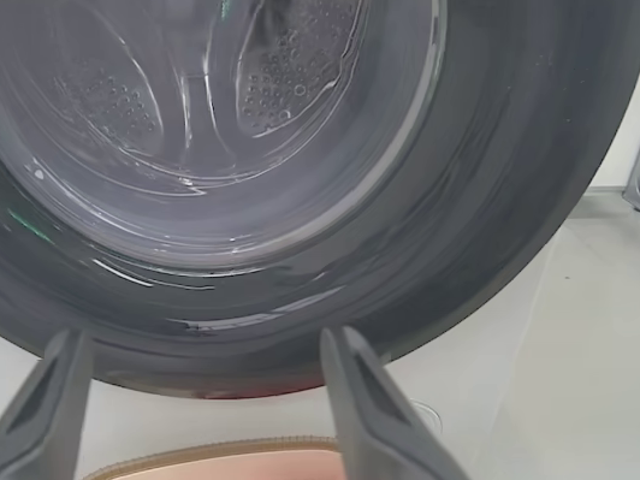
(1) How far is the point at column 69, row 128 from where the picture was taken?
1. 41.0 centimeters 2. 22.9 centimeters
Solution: 1.
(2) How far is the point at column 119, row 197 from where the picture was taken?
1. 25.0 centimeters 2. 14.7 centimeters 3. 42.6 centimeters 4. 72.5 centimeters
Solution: 3.
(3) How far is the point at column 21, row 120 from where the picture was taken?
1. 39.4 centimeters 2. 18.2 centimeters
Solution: 1.
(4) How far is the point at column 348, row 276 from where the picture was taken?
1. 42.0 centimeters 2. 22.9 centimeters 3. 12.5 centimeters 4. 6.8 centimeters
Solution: 1.
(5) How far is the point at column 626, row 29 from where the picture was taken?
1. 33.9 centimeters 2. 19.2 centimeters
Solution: 1.
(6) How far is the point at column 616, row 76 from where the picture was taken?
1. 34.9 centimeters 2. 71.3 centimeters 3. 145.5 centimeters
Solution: 1.
